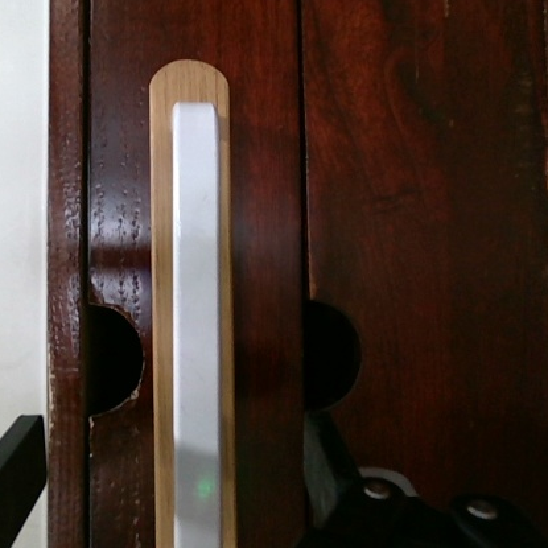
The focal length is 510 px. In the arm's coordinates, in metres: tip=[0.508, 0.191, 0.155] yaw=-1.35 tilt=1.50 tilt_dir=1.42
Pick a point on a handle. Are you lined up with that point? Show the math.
Handle: pixel (196, 310)
Where the gripper would land if lowered vertically: (222, 401)
Error right in the picture ≈ 0.012 m (as if seen from straight overhead; perspective puts the point's pixel left of the landing spot)
Error up in the picture ≈ 0.028 m
Picture right, in the arm's axes = (cos(yaw), sin(yaw)) = (cos(-1.35), sin(-1.35)) = (0.219, -0.976)
Picture up, in the arm's axes = (-sin(yaw), cos(yaw)) = (0.976, 0.219)
Move = error right × picture right + error up × picture up = 0.012 × (0.219, -0.976) + 0.028 × (0.976, 0.219) = (0.030, -0.006) m
Target = tip + move = (0.508, 0.191) + (0.030, -0.006) = (0.538, 0.185) m
Length of the move = √(0.030² + (-0.006)²) = 0.031 m
Lined up (within 0.02 m)? 0.031 ≥ 0.02, so no
